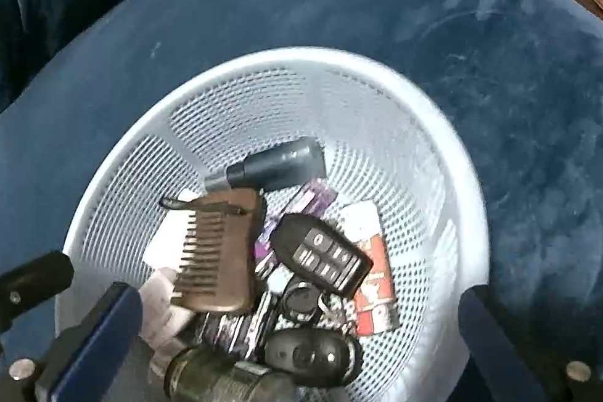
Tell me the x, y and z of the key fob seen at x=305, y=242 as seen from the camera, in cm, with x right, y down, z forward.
(0.7, 3.3, 22.2)
